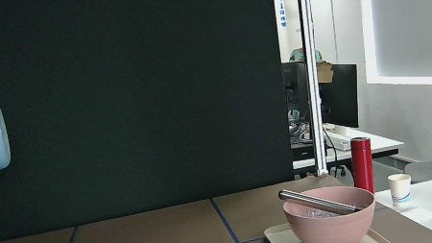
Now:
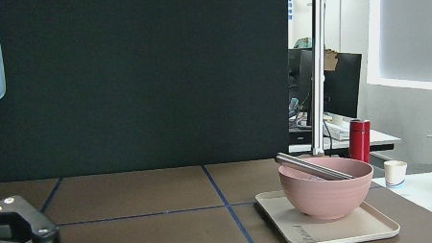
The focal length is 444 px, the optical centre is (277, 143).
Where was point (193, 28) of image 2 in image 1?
[188, 67]
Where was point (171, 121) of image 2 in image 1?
[176, 159]
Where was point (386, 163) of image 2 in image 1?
[390, 178]
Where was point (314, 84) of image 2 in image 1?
[311, 107]
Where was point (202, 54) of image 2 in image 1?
[199, 91]
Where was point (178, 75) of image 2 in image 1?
[178, 114]
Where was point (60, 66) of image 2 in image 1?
[64, 119]
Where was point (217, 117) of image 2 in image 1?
[220, 150]
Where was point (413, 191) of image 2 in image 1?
[419, 203]
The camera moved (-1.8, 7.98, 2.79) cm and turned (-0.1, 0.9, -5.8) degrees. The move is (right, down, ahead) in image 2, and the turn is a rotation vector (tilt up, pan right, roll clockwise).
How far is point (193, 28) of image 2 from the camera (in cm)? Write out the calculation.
Same point in image 1: (188, 67)
Lens distortion: small
Without the rotation = (188, 67) rotated by (0.1, -0.9, 5.8) degrees = (189, 57)
Disparity in y = 57 - 28 = 29 px
Pixels from centre = 57 - 143 = -86 px
Depth = (focal length * move down - pixels from centre * move ahead) / disparity = (444 * 7.98 - (-86) * 2.79) / 29 = (3543.12 - (-239.94)) / 29 = 3783.06 / 29 = 130.5 cm
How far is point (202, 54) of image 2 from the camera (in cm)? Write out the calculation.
Same point in image 1: (199, 91)
Lens distortion: small
Without the rotation = (199, 91) rotated by (0.1, -0.9, 5.8) degrees = (198, 82)
Disparity in y = 82 - 54 = 28 px
Pixels from centre = 82 - 143 = -61 px
Depth = (focal length * move down - pixels from centre * move ahead) / disparity = (444 * 7.98 - (-61) * 2.79) / 28 = (3543.12 - (-170.19)) / 28 = 3713.31 / 28 = 132.6 cm
